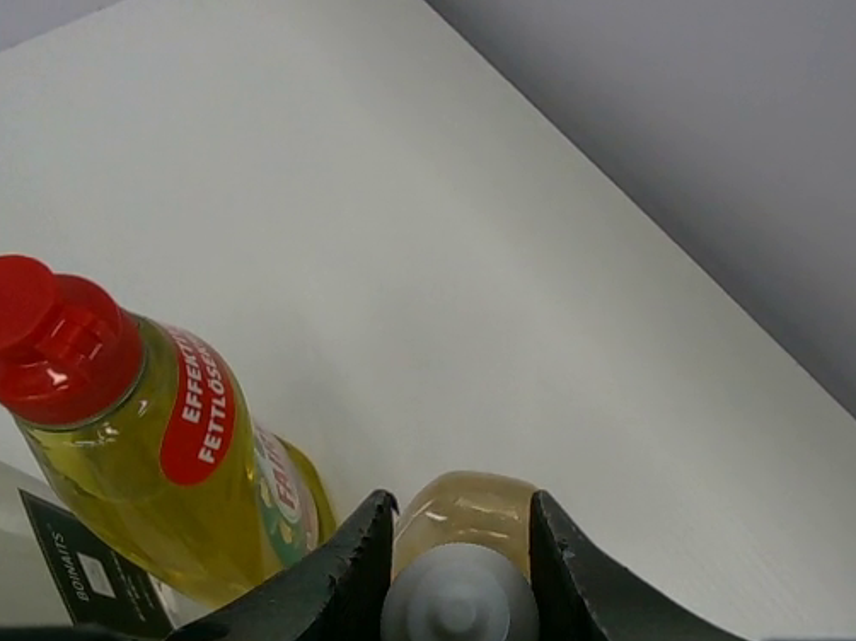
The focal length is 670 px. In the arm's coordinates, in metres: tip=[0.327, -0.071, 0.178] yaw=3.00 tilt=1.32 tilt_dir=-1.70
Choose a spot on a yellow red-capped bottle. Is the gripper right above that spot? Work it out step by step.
Yellow red-capped bottle: at (164, 459)
Where the gripper would land: (476, 618)
Gap right in the picture ≈ -0.069 m
Gap up in the picture ≈ 0.010 m
Picture right, in the arm's axes = (cos(yaw), sin(yaw)) = (cos(3.00), sin(3.00)) = (-0.990, 0.141)
Picture up, in the arm's axes = (-sin(yaw), cos(yaw)) = (-0.141, -0.990)
Move = gap right × picture right + gap up × picture up = -0.069 × (-0.990, 0.141) + 0.010 × (-0.141, -0.990) = (0.067, -0.020) m
Target = tip + move = (0.327, -0.071) + (0.067, -0.020) = (0.394, -0.091) m
Length of the move = √(0.067² + (-0.020)²) = 0.070 m
Lined up (within 0.02 m)? 0.070 ≥ 0.02, so no
